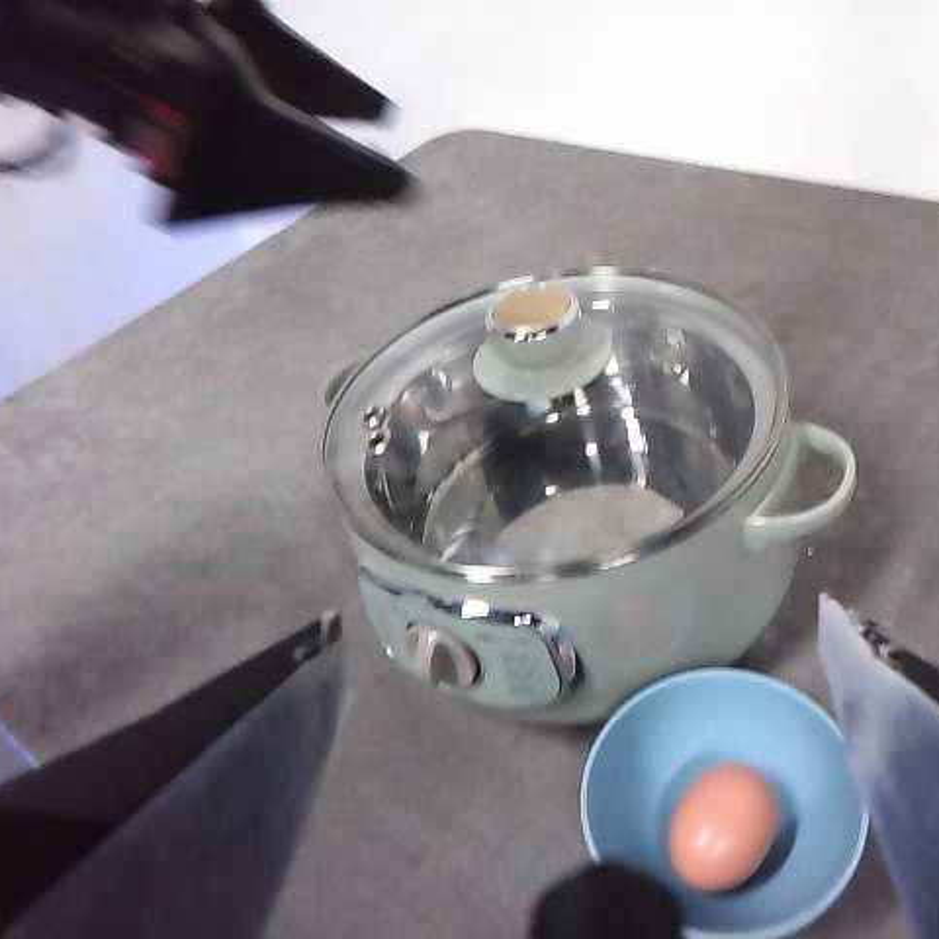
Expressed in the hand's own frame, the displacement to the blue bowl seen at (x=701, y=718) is 5 centimetres right, 19 centimetres down and 23 centimetres forward.
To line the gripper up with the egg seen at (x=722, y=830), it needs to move 6 centimetres right.
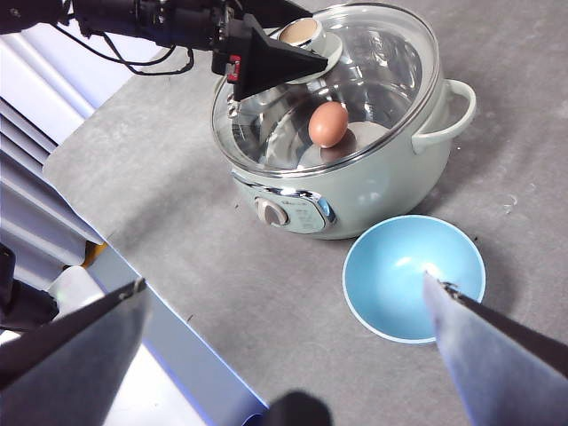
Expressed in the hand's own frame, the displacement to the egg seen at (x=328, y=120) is 4 centimetres right, 1 centimetre up and 34 centimetres forward.
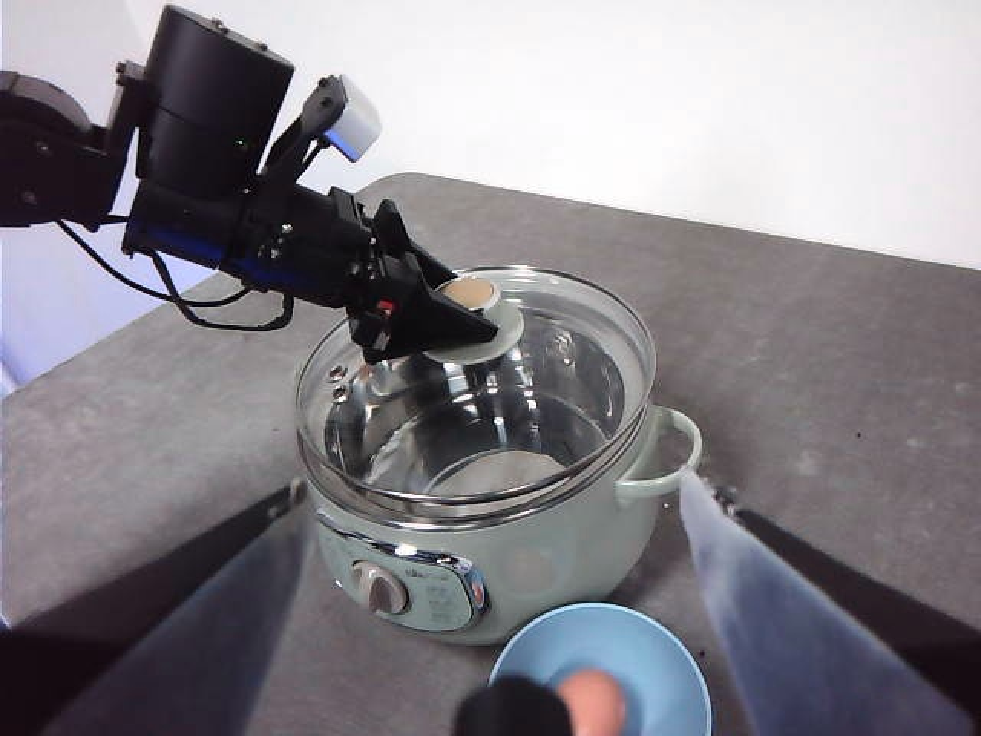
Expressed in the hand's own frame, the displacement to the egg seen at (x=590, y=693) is 5 centimetres right, 25 centimetres down and 19 centimetres forward.
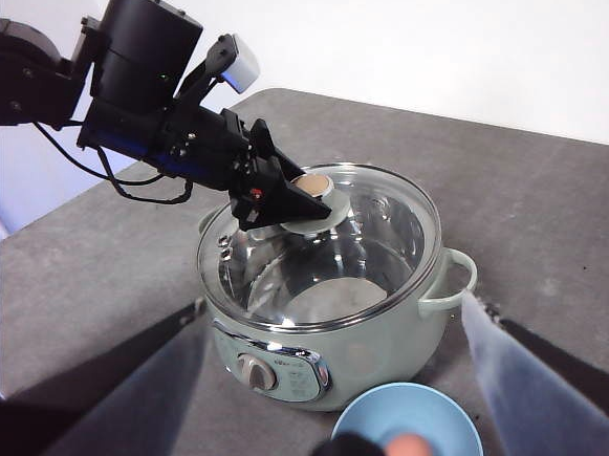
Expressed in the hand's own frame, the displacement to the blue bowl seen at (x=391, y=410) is 5 centimetres right, 24 centimetres down and 21 centimetres forward.
